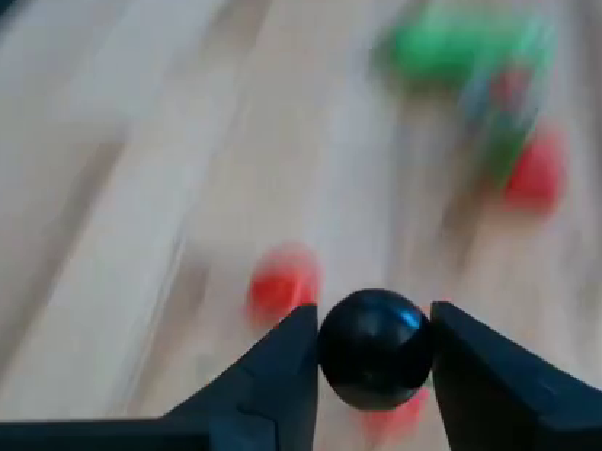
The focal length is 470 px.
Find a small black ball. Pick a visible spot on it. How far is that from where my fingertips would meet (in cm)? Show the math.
Where the fingertips would meet: at (380, 323), depth ~ 10.9 cm
Small black ball: at (372, 348), depth ~ 9.4 cm
Ahead = object depth - fingertip depth = 9.4 - 10.9 = -1.5 cm
Right of the fingertips ~ -0.3 cm
Down from the fingertips ~ 0.3 cm
Distance = sqrt(ahead**2 + right**2 + down**2) = sqrt((-1.5)**2 + (-0.3)**2 + 0.3**2) = 1.6 cm
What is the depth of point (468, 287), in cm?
19.3
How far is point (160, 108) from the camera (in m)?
0.231
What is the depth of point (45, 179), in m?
0.201
